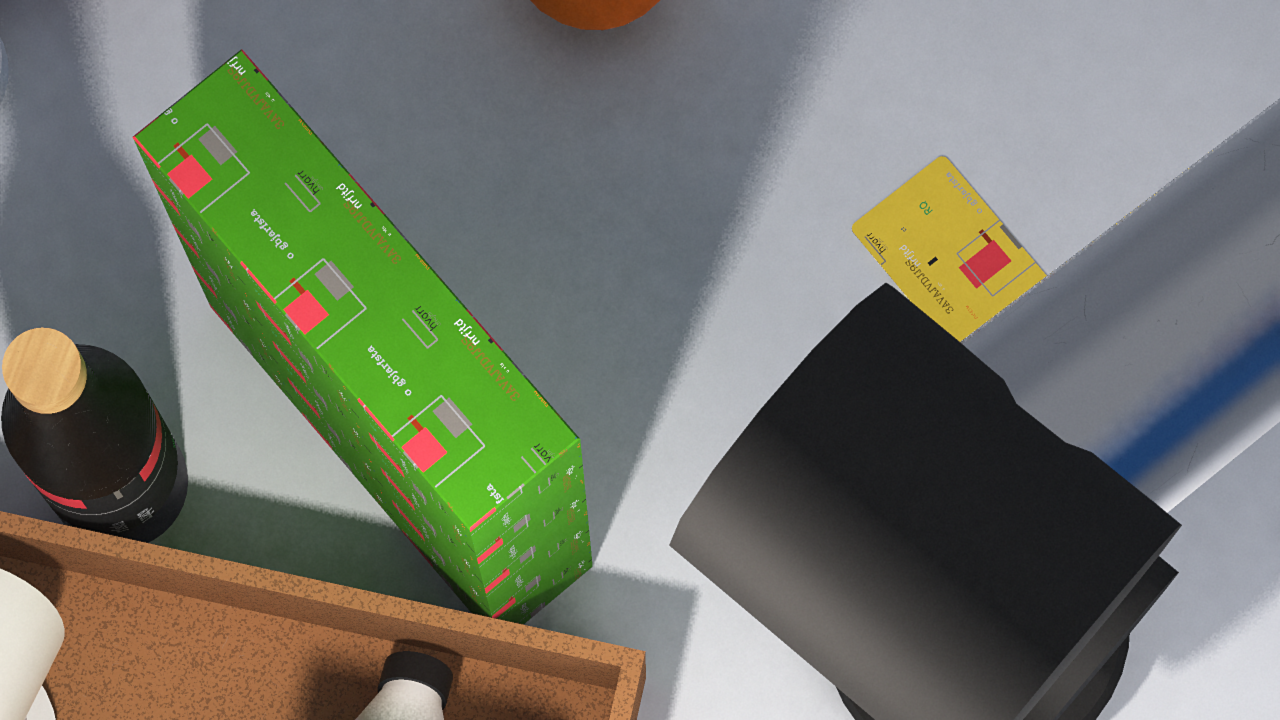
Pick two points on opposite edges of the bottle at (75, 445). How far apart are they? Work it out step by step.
Real size ≈ 5.8 cm
Edge pixels: (30, 479), (147, 392)
Size in pixels = √((147 - 30)² + (479 - 392)²) = 146 px
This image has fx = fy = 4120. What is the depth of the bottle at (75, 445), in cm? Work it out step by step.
Distance = focal length · real size / size in pixels = 4120 · 5.8 / 146 = 163.7 cm
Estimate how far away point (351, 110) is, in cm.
183.1
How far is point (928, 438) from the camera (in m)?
1.12
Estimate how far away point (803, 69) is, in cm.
183.4
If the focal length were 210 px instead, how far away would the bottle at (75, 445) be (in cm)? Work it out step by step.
Distance = focal length · real size / size in pixels = 210 · 5.8 / 146 = 8.3 cm
